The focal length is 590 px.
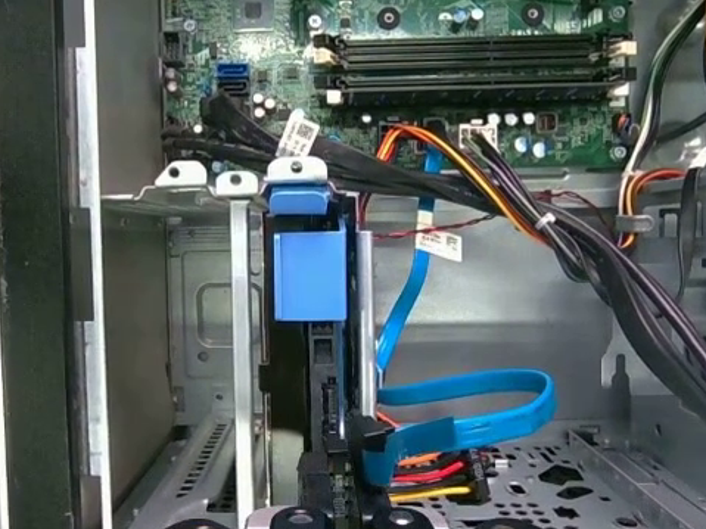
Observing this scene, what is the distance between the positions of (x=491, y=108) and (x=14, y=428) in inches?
10.20

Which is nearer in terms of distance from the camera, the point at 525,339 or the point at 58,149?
the point at 58,149

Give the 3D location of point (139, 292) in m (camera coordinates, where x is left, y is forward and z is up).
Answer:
(0.099, 0.263, -0.013)

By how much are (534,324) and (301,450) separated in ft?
0.651

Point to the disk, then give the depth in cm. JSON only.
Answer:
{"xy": [310, 276], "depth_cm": 17.2}

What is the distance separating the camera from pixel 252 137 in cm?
24.8

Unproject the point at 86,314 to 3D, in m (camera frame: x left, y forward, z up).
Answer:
(0.075, 0.159, -0.014)

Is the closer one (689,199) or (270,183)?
(270,183)

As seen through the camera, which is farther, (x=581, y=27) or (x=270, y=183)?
(x=581, y=27)

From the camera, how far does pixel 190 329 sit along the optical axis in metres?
0.323

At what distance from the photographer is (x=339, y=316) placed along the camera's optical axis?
173 millimetres

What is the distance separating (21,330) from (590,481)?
255mm

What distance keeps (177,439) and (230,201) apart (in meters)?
0.191

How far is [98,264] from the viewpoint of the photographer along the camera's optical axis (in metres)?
0.160

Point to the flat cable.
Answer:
[472,429]

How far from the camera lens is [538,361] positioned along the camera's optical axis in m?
0.339

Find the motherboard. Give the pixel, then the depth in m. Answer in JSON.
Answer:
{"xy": [426, 12], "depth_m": 0.309}

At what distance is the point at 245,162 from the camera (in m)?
0.255

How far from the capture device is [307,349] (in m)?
0.179

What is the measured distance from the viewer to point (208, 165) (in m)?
0.303
